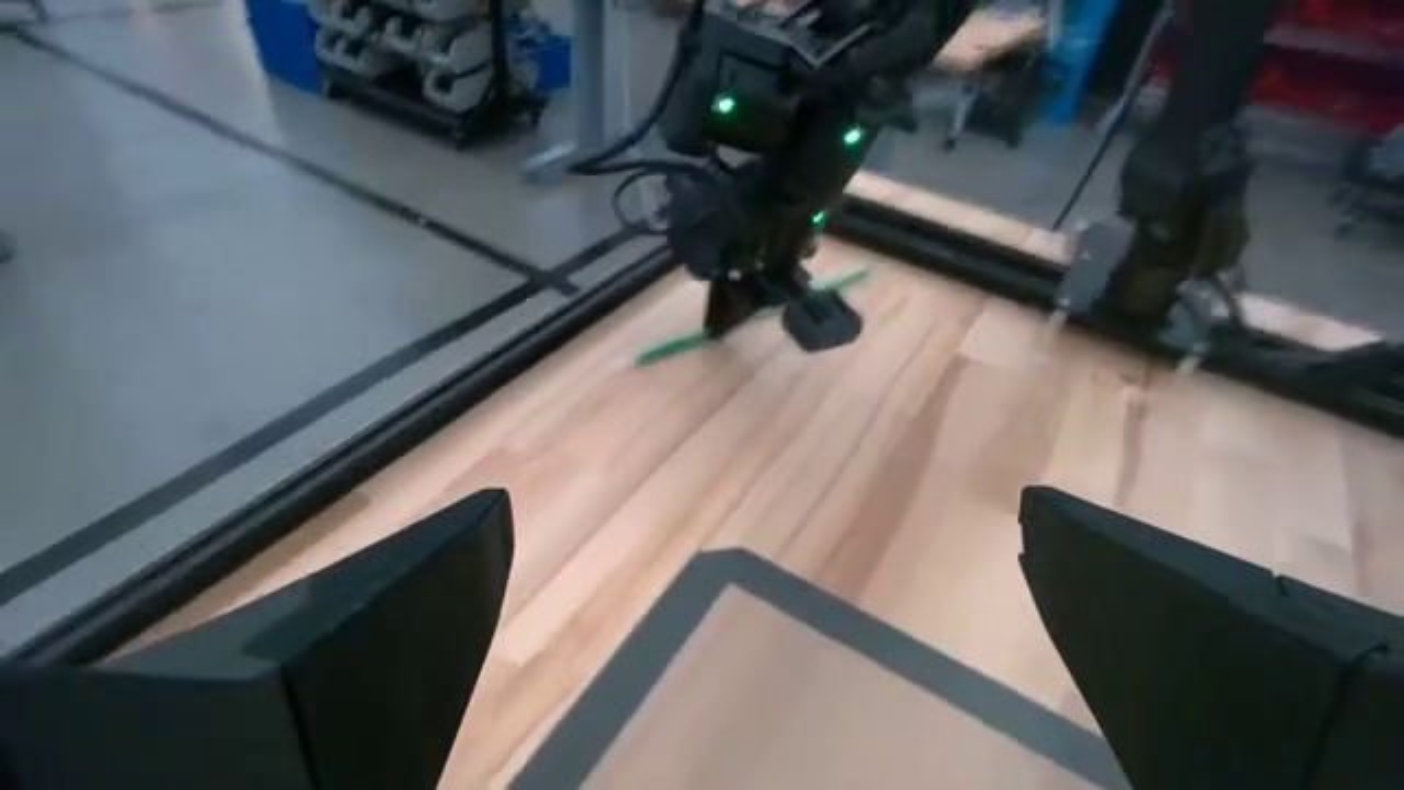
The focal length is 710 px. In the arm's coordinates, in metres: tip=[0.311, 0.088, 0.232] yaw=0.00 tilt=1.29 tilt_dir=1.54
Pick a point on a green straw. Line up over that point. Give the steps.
Green straw: pixel (674, 347)
Where the gripper would land: below the image
Error right in the image ≈ -0.011 m
Error up in the image ≈ 0.394 m
Image right, in the arm's axes = (cos(yaw), sin(yaw)) = (cos(0.00), sin(0.00)) = (1.000, 0.000)
Image up, in the arm's axes = (-sin(yaw), cos(yaw)) = (0.000, 1.000)
Move = error right × image right + error up × image up = -0.011 × (1.000, 0.000) + 0.394 × (0.000, 1.000) = (-0.011, 0.394) m
Goal = tip + move = (0.311, 0.088) + (-0.011, 0.394) = (0.300, 0.482) m
Length of the move = √((-0.011)² + 0.394²) = 0.394 m
Lined up to begin with (within 0.02 m)? 0.394 ≥ 0.02, so no
